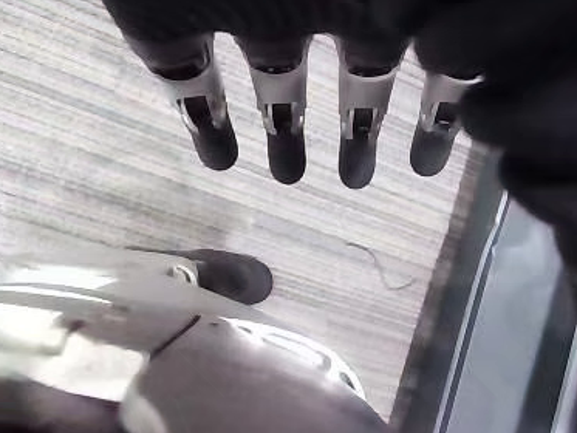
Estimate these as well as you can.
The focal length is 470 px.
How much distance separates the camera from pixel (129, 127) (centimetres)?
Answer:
58.2 centimetres
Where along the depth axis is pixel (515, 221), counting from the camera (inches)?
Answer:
20.4 inches
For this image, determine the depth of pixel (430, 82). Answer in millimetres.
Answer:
137 millimetres
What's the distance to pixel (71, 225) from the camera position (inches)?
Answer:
22.2 inches
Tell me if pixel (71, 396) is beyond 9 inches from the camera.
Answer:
no
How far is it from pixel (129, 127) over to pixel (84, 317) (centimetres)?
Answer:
46.8 centimetres
